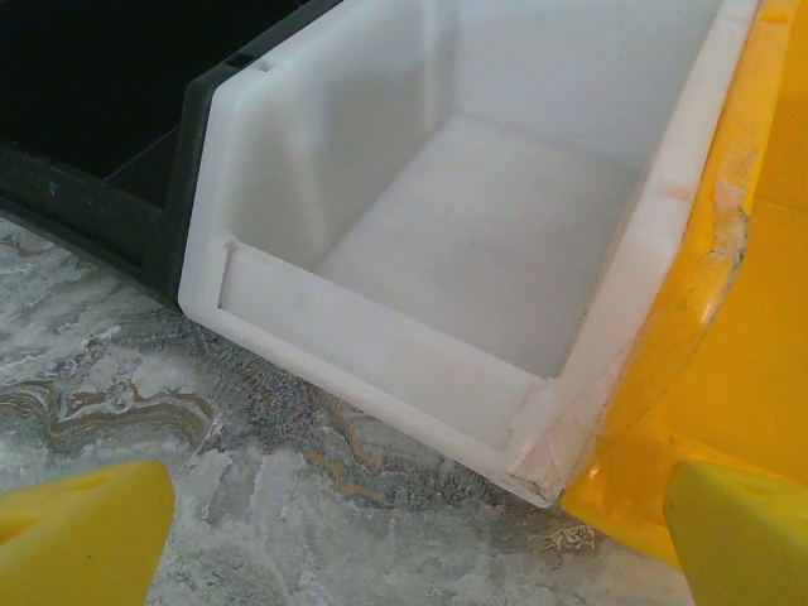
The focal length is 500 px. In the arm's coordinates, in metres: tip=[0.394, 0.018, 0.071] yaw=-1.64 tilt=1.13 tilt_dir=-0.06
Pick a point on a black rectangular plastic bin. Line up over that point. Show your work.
Black rectangular plastic bin: pixel (110, 81)
Spot straight below the gripper: (421, 556)
Offset right in the picture ≈ -0.136 m
Offset up in the picture ≈ 0.184 m
Picture right, in the arm's axes = (cos(yaw), sin(yaw)) = (cos(-1.64), sin(-1.64)) = (-0.069, -0.998)
Picture up, in the arm's axes = (-sin(yaw), cos(yaw)) = (0.998, -0.069)
Move = offset right · picture right + offset up · picture up = -0.136 · (-0.069, -0.998) + 0.184 · (0.998, -0.069) = (0.193, 0.123) m
New position = tip + move = (0.394, 0.018) + (0.193, 0.123) = (0.587, 0.141) m
Length of the move = √(0.193² + 0.123²) = 0.229 m
Lined up already (within 0.02 m)? 0.229 ≥ 0.02, so no
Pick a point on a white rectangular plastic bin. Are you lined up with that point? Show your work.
White rectangular plastic bin: pixel (447, 186)
Spot straight below the gripper: (421, 556)
Offset right in the picture ≈ 0.014 m
Offset up in the picture ≈ 0.154 m
Picture right, in the arm's axes = (cos(yaw), sin(yaw)) = (cos(-1.64), sin(-1.64)) = (-0.069, -0.998)
Picture up, in the arm's axes = (-sin(yaw), cos(yaw)) = (0.998, -0.069)
Move = offset right · picture right + offset up · picture up = 0.014 · (-0.069, -0.998) + 0.154 · (0.998, -0.069) = (0.153, -0.025) m
New position = tip + move = (0.394, 0.018) + (0.153, -0.025) = (0.547, -0.007) m
Length of the move = √(0.153² + (-0.025)²) = 0.155 m
Lined up (within 0.02 m)? 0.155 ≥ 0.02, so no
